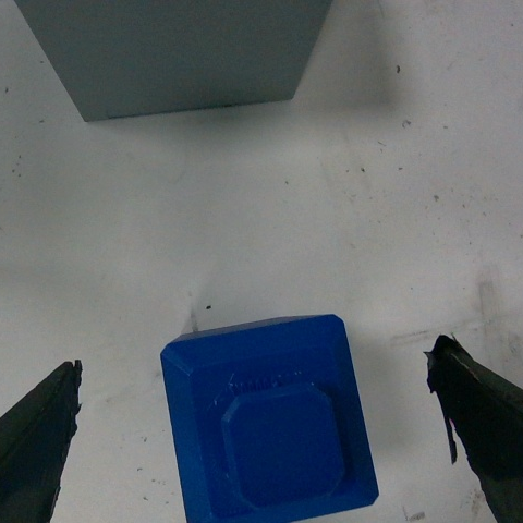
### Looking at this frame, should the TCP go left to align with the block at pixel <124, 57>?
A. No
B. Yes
B. Yes

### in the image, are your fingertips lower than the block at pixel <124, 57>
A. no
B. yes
B. yes

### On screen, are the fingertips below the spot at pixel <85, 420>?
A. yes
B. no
B. no

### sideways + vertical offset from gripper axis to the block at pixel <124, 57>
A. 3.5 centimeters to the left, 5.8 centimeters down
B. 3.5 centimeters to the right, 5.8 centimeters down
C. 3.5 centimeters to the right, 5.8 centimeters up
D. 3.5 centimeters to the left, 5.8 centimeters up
D. 3.5 centimeters to the left, 5.8 centimeters up

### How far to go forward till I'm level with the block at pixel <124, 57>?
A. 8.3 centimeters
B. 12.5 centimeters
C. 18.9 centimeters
A. 8.3 centimeters

